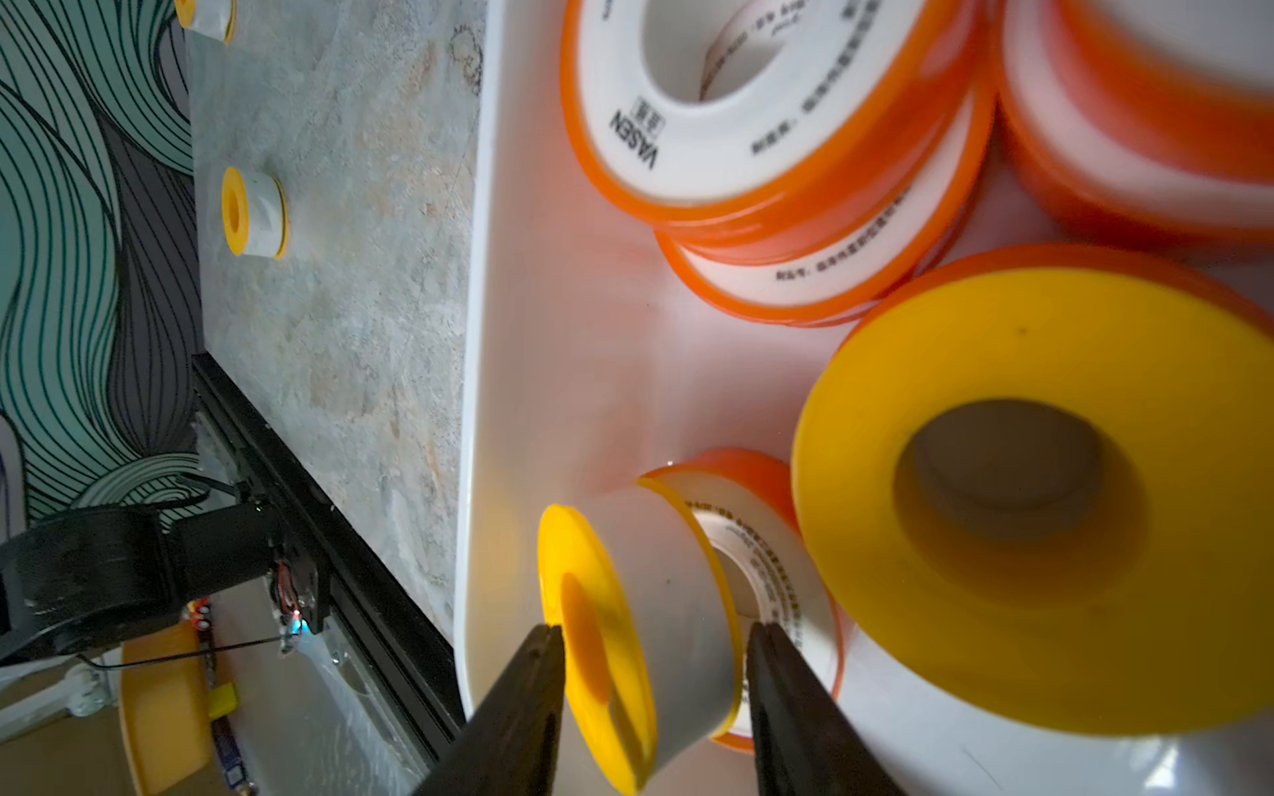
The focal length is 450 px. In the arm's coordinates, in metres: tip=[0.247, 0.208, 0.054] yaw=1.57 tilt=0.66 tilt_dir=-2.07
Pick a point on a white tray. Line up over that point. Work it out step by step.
White tray: pixel (612, 377)
Going straight down, the gripper lands at: (650, 648)
Offset right in the picture ≈ -0.034 m
Offset up in the picture ≈ 0.048 m
Picture right, in the arm's axes = (cos(yaw), sin(yaw)) = (cos(1.57), sin(1.57)) = (0.001, 1.000)
Picture up, in the arm's axes = (-sin(yaw), cos(yaw)) = (-1.000, 0.001)
Move = offset right · picture right + offset up · picture up = -0.034 · (0.001, 1.000) + 0.048 · (-1.000, 0.001) = (-0.048, -0.034) m
Target = tip + move = (0.247, 0.208) + (-0.048, -0.034) = (0.199, 0.174) m
Length of the move = √((-0.048)² + (-0.034)²) = 0.059 m
Lined up before moving (within 0.02 m)? 0.059 ≥ 0.02, so no
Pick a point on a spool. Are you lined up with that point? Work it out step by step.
Spool: pixel (254, 222)
Going straight down, the gripper lands at: (650, 648)
Offset right in the picture ≈ -0.364 m
Offset up in the picture ≈ 0.123 m
Picture right, in the arm's axes = (cos(yaw), sin(yaw)) = (cos(1.57), sin(1.57)) = (0.001, 1.000)
Picture up, in the arm's axes = (-sin(yaw), cos(yaw)) = (-1.000, 0.001)
Move = offset right · picture right + offset up · picture up = -0.364 · (0.001, 1.000) + 0.123 · (-1.000, 0.001) = (-0.123, -0.364) m
Target = tip + move = (0.247, 0.208) + (-0.123, -0.364) = (0.124, -0.156) m
Length of the move = √((-0.123)² + (-0.364)²) = 0.384 m
Lined up (within 0.02 m)? 0.384 ≥ 0.02, so no
